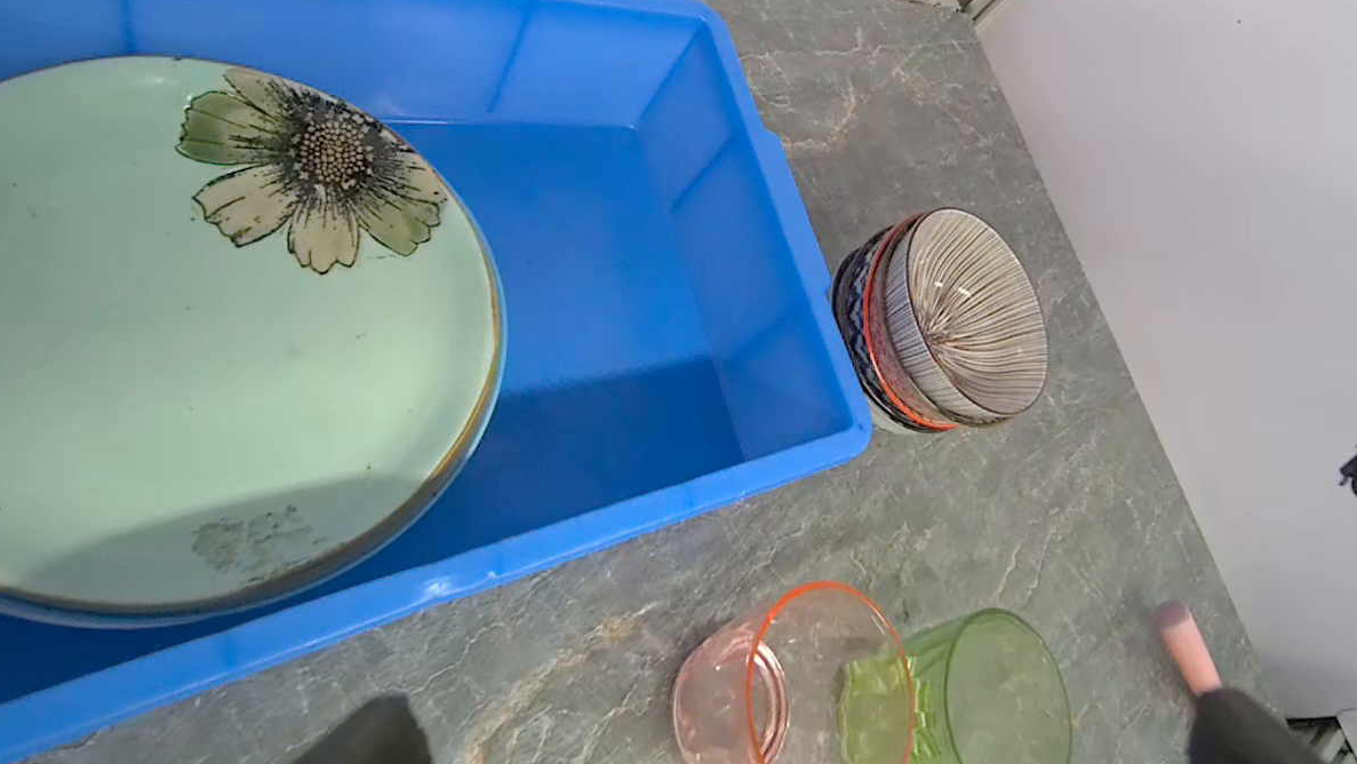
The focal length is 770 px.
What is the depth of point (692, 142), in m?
0.443
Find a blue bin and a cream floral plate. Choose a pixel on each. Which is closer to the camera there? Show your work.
Blue bin: at (528, 49), depth ≈ 39.0 cm
Cream floral plate: at (140, 297), depth ≈ 28.1 cm
Comparison: 28.1 < 39.0
Answer: cream floral plate
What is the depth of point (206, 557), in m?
0.257
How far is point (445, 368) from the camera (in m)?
0.322
